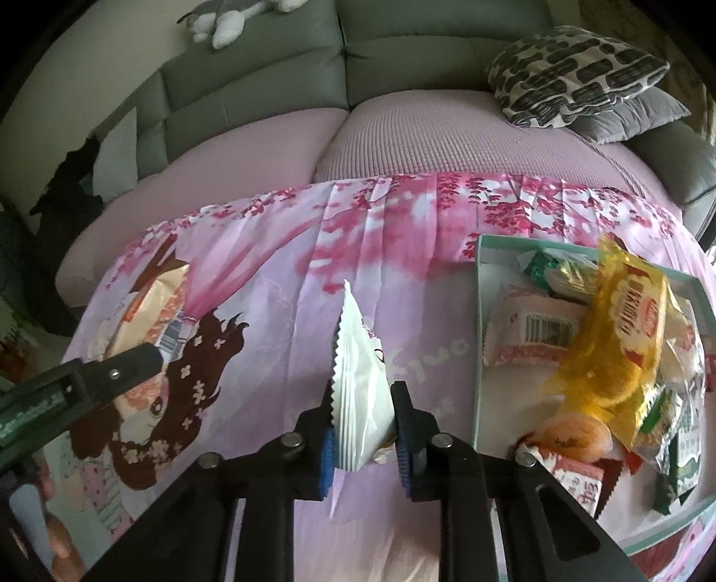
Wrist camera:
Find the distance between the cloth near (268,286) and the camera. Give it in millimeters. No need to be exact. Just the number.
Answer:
239
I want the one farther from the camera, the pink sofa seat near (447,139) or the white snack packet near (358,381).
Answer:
pink sofa seat
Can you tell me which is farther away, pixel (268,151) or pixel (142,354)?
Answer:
pixel (268,151)
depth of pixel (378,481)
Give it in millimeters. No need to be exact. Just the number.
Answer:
140
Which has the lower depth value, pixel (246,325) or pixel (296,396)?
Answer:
pixel (296,396)
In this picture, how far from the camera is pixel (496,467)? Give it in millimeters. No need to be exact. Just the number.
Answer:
66
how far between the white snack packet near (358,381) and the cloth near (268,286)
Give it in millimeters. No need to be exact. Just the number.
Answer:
172
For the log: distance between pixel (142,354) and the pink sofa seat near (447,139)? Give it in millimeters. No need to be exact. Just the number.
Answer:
455
